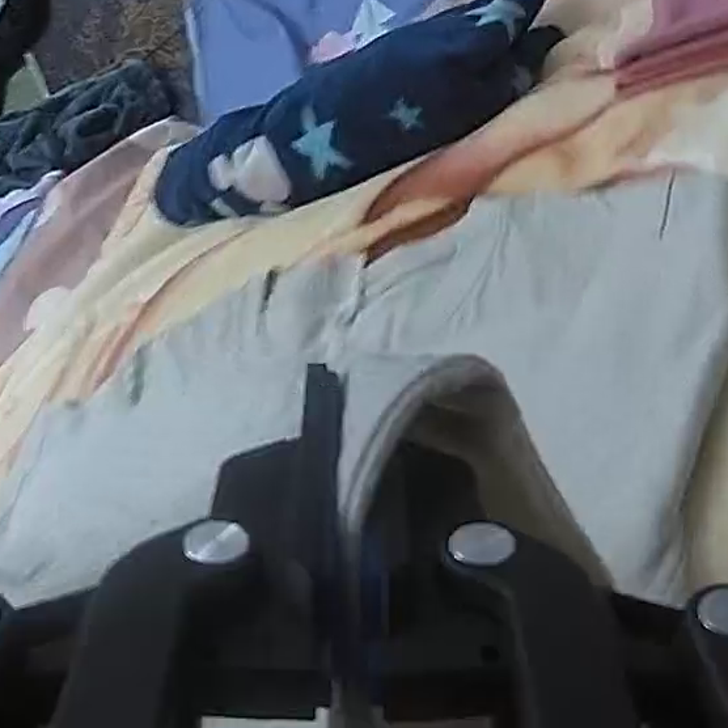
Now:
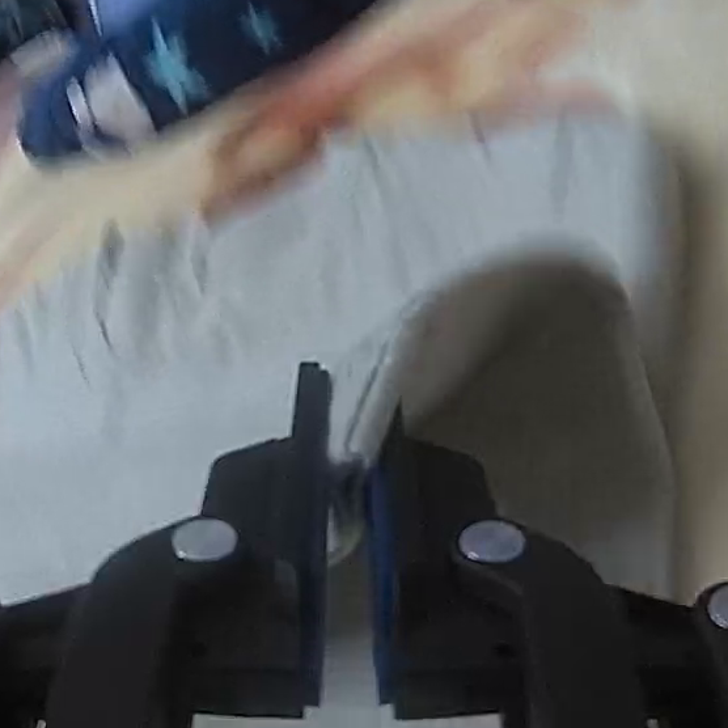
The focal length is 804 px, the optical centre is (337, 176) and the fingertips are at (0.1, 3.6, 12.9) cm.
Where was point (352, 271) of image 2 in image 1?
[499, 294]
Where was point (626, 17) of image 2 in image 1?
[709, 111]
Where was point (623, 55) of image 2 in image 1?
[708, 138]
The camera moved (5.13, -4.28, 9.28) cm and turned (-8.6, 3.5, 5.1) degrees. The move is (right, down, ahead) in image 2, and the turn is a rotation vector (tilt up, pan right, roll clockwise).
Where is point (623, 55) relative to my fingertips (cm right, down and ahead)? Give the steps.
Same point in image 1: (708, 138)
Lens distortion: noticeable, but triangulation still works here
With the camera's turn undone = (708, 138) rotated by (8.6, -3.5, -5.1) degrees = (647, -13)
Parallax in y = -13 - 55 = -68 px
Pixels from centre = -13 - 176 = -189 px
Depth = (focal length · move down - pixels from centre · move ahead) / parallax = (804 · (-4.28) - (-189) · 9.28) / (-68) = (-3441.12 - (-1753.92)) / (-68) = -1687.2 / (-68) = 24.8 cm
Right of the camera ≈ 9.4 cm
Down from the camera ≈ -4.0 cm
From the fingertips = (right, down, depth) - fingertips = (9.4, -4.0, 24.8) - (0.1, 3.6, 12.9) = (9.3, -7.6, 11.9) cm
Between the fingers? no
